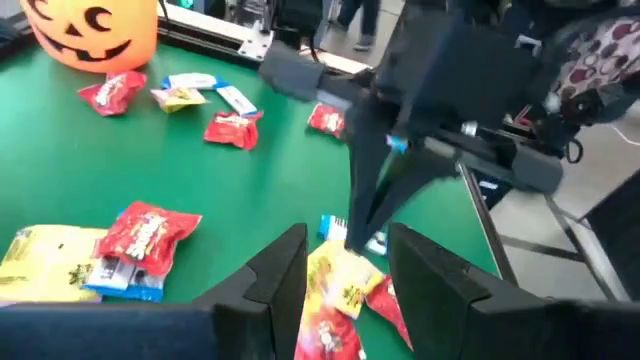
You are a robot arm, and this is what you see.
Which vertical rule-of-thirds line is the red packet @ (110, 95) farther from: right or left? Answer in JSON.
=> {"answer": "right"}
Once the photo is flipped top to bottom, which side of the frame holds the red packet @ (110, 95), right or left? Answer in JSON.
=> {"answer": "left"}
